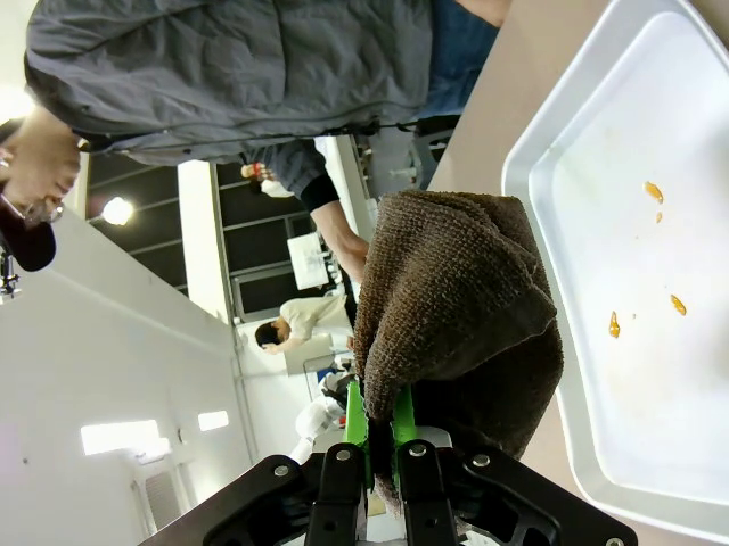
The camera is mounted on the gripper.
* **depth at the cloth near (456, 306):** 11.7 cm
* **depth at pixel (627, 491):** 29.1 cm
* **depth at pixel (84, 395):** 206.6 cm
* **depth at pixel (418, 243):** 12.8 cm
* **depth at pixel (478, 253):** 11.8 cm
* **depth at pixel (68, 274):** 217.1 cm
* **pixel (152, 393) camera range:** 298.1 cm
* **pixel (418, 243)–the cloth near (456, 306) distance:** 2.4 cm
